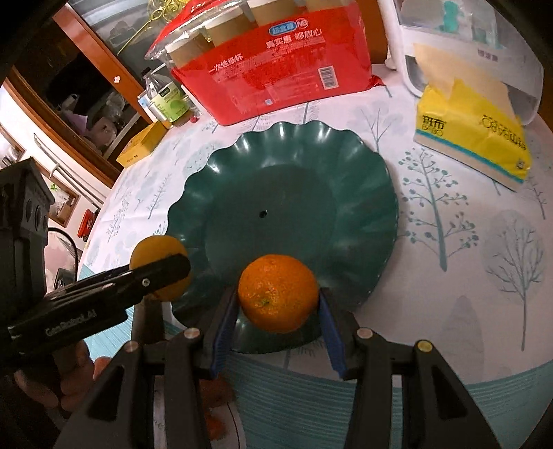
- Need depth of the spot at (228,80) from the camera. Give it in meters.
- 0.241 m.
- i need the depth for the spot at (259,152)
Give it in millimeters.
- 242 mm.
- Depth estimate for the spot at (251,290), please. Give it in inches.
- 4.1 in.
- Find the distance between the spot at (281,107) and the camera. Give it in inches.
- 11.6 in.
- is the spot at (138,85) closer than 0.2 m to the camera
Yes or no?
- No.
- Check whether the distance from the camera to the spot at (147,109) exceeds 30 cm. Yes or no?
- Yes.
